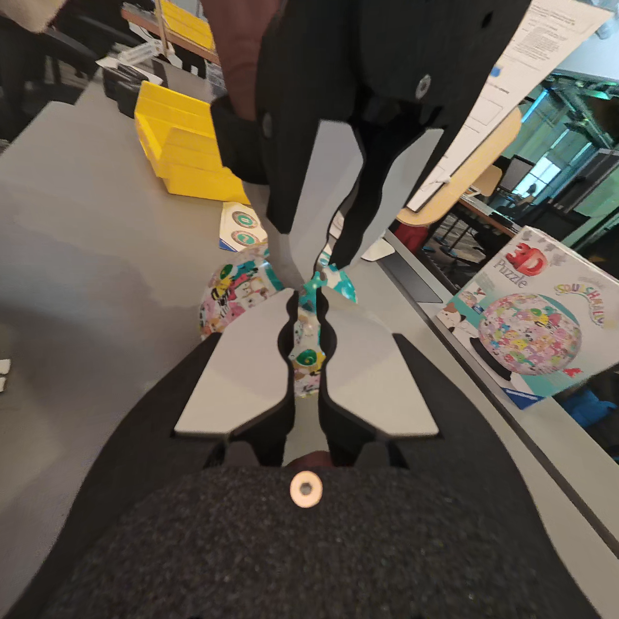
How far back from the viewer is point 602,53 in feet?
11.379

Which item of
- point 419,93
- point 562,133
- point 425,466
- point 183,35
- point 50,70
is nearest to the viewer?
point 425,466

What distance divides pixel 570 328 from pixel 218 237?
1.628 ft

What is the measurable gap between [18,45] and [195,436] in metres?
1.144

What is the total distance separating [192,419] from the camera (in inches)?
2.57

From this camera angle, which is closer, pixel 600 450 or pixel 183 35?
pixel 600 450

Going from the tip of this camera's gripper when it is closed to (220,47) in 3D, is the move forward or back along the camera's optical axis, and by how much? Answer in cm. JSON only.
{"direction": "back", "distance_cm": 5.9}

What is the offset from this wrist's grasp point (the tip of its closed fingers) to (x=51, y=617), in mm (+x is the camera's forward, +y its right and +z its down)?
(-108, -35, 52)

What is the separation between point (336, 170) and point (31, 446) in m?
0.230

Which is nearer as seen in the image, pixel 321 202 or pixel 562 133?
pixel 321 202

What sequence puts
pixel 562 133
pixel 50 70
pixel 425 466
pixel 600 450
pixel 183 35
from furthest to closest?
pixel 562 133 > pixel 183 35 > pixel 50 70 > pixel 600 450 > pixel 425 466

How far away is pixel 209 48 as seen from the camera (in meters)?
1.499

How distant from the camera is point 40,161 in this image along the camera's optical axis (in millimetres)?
350

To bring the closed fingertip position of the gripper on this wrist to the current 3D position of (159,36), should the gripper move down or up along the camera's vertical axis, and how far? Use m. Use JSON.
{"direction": "up", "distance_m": 1.379}

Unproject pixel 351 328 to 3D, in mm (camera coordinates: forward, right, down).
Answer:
(98, 16, 7)

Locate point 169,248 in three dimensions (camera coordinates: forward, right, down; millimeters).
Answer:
(329, -178, -77)

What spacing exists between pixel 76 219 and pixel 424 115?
375 millimetres

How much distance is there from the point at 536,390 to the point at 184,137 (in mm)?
612

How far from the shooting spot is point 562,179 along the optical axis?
493.8 cm

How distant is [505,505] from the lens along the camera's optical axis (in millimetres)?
51

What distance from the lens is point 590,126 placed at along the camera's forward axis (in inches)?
185.74

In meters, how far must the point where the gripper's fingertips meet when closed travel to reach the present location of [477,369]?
0.398

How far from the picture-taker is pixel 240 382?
0.248 ft

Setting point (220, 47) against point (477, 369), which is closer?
point (220, 47)

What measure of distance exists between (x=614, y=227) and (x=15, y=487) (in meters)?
1.797

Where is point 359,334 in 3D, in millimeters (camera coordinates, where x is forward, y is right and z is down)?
(94, 18, 9)

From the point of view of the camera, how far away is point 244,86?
0.283 ft
